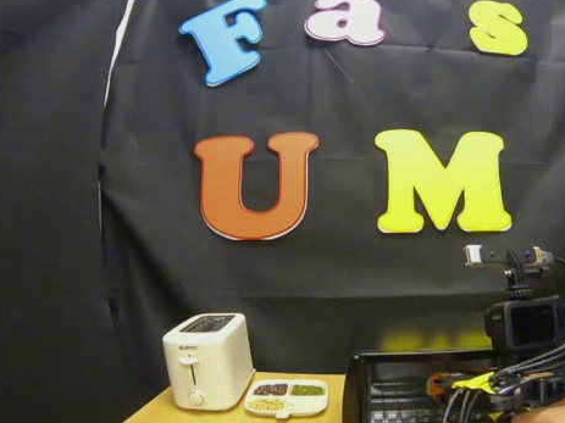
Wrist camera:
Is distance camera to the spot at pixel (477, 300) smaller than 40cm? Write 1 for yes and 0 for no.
0
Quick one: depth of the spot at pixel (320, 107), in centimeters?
99.3cm
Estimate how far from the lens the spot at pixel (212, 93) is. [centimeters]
103.1cm
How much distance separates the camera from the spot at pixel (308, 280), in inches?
35.8in
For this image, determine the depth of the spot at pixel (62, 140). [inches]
33.5in
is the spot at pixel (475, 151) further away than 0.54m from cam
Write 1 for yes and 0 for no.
1
